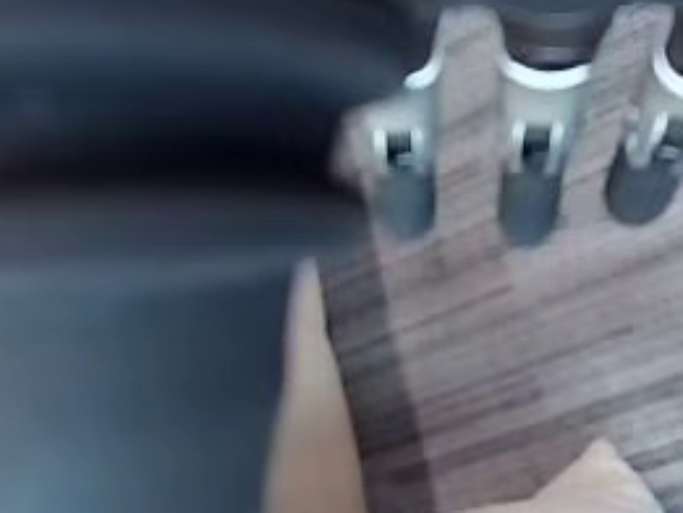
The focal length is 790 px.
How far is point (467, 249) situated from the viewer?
2.141 ft

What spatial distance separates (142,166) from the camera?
0.154 feet

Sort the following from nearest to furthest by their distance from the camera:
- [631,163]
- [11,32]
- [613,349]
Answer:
1. [11,32]
2. [631,163]
3. [613,349]

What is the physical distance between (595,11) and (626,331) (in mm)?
534

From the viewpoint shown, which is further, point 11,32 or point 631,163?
point 631,163

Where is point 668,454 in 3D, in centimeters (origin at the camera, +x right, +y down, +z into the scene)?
(23.0, 13.7, 52.2)

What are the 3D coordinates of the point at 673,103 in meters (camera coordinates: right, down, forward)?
(0.054, -0.025, 0.130)

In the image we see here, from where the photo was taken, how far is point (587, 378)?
22.35 inches

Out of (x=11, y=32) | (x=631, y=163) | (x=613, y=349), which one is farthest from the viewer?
(x=613, y=349)

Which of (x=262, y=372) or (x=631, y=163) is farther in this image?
(x=631, y=163)

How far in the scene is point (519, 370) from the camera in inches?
23.49

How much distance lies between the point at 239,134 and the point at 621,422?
55.3cm

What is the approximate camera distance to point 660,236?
575 mm

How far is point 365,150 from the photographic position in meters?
0.14

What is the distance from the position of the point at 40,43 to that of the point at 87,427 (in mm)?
22

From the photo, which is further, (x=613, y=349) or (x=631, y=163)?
(x=613, y=349)

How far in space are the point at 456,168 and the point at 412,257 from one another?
0.08 m

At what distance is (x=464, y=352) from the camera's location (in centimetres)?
62.5

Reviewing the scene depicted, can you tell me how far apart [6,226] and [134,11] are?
0.01m

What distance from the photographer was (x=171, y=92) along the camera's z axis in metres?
0.05

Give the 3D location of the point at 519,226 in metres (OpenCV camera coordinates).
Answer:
(0.043, -0.007, 0.194)

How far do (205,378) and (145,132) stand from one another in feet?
0.05

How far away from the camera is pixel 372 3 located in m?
0.05
